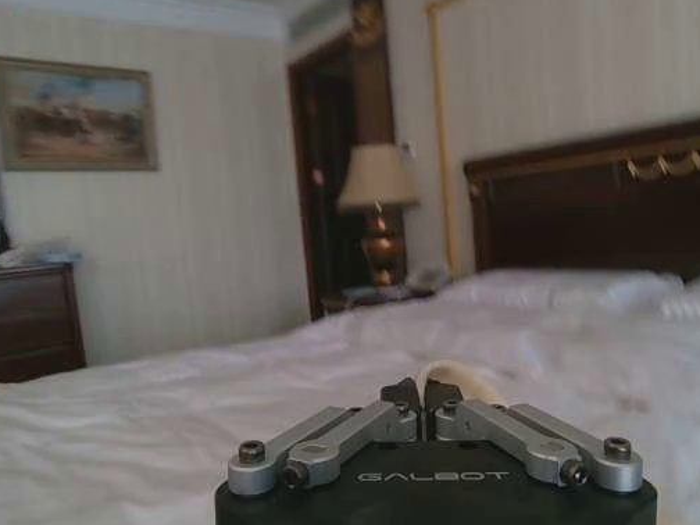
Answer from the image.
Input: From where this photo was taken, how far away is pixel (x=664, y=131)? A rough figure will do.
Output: 1.8 m.
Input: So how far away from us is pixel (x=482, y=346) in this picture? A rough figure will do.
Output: 1.2 m.
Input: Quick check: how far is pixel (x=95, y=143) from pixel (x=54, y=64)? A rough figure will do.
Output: 0.5 m.
